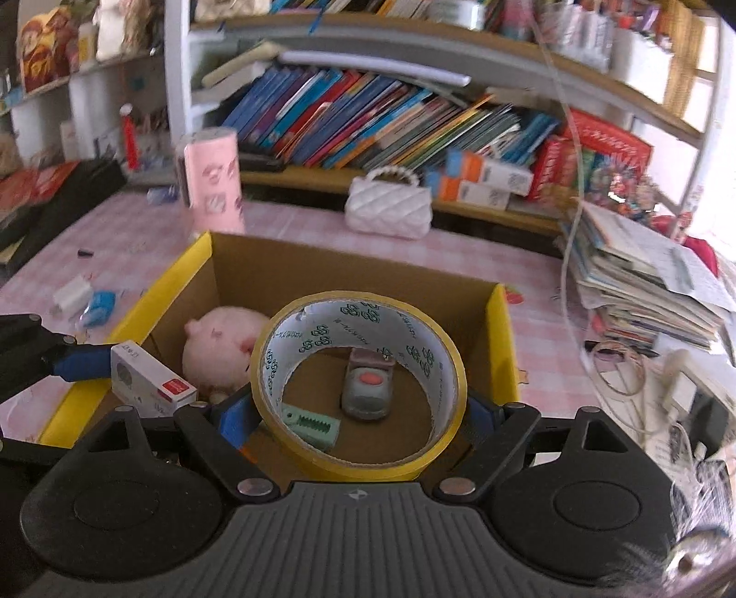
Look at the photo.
The camera sees the spot at [639, 200] at a depth of 45.4 cm.
From where the picture was taken, the spot at [364, 455] is about 25.5 cm away.
Seen from the camera, the spot at [411, 428] lies at a depth of 27.5 cm.
The spot at [94, 211] sits 54.0 cm from the camera.
A string stretched from the spot at [639, 200] to the spot at [223, 287] would measure 69.2 cm.
Given the spot at [244, 73] and the spot at [221, 107], the farther one from the lens is the spot at [221, 107].
